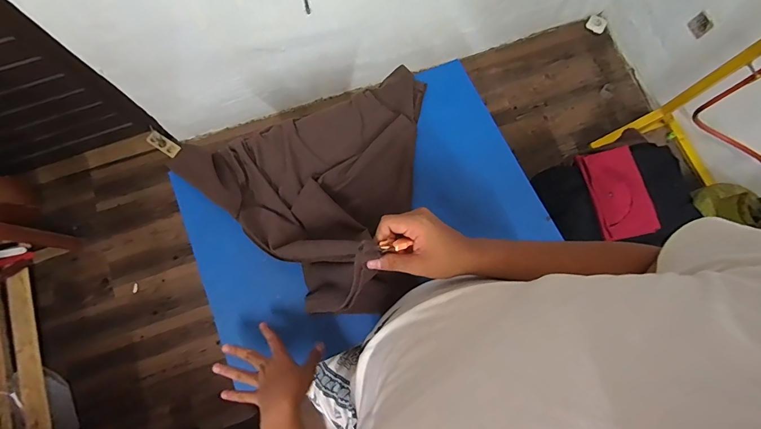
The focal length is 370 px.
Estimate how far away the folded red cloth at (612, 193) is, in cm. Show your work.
Edges: (603, 150), (634, 237)
Actual size ≈ 25.2 cm
Size in the image = √((634 − 603)² + (237 − 150)²) = 92 px
Depth = focal length × actual size ÷ size in the image = 370 × 25.2 ÷ 92 = 101.3 cm
